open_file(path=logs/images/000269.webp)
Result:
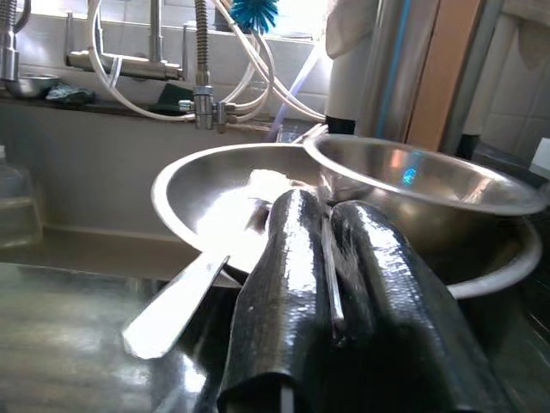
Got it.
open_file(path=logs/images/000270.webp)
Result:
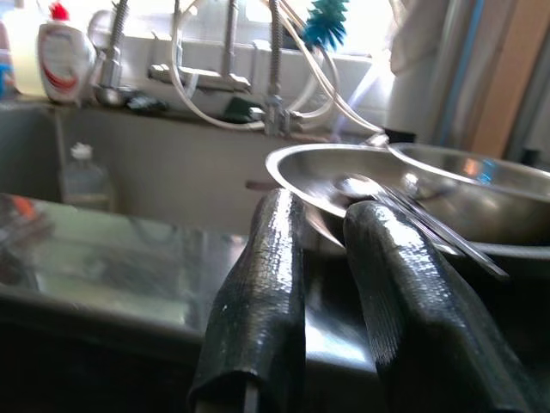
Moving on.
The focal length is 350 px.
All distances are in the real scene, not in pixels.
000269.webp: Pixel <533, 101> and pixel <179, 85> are 58.5 centimetres apart.
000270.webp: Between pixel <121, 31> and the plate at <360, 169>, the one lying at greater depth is pixel <121, 31>.
